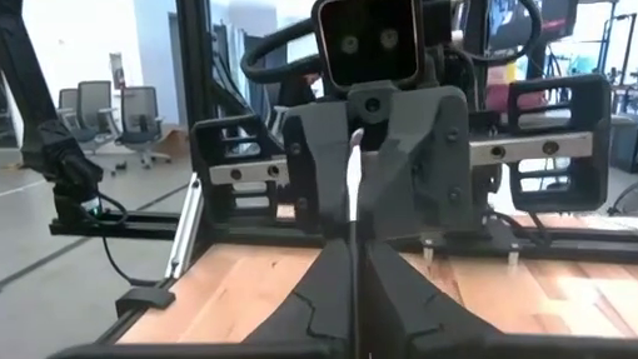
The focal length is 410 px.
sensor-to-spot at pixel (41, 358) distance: 160.4cm
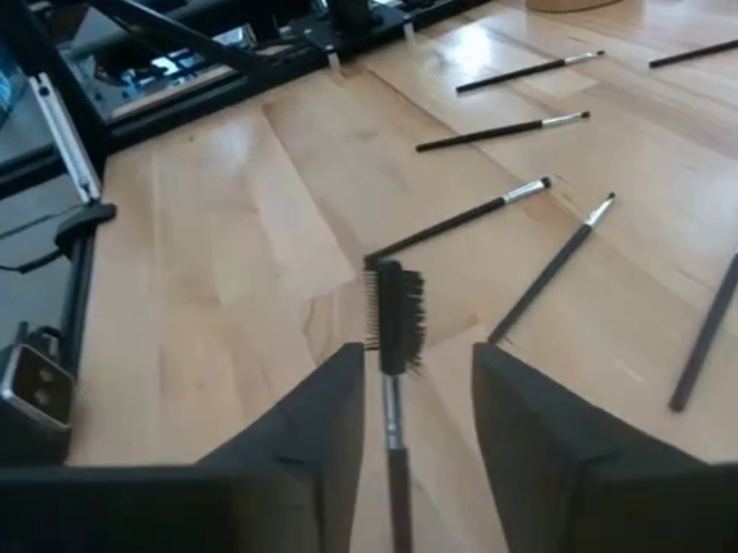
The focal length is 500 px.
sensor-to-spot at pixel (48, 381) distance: 28.9cm
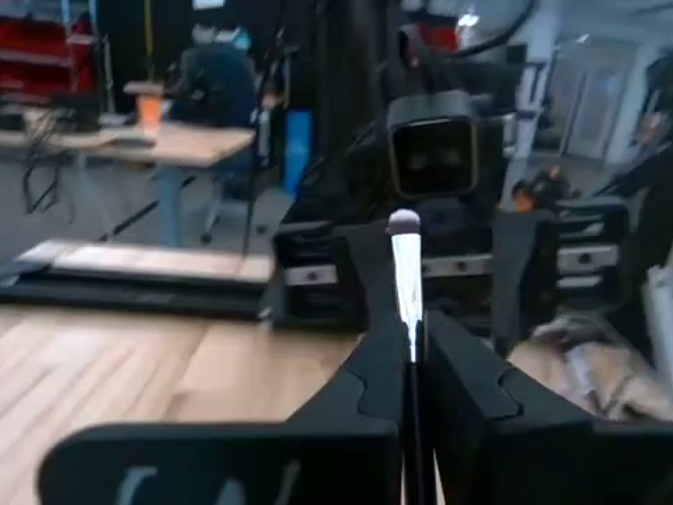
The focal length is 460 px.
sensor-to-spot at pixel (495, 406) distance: 6.1cm
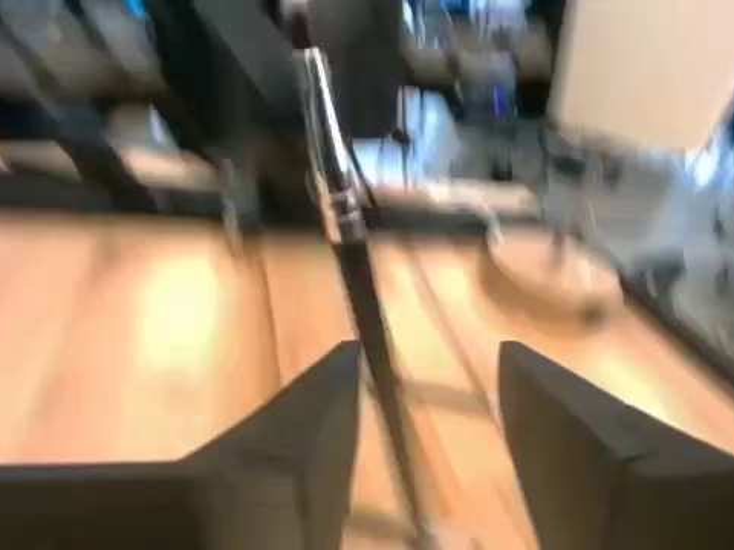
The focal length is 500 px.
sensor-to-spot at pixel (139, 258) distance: 43.0cm
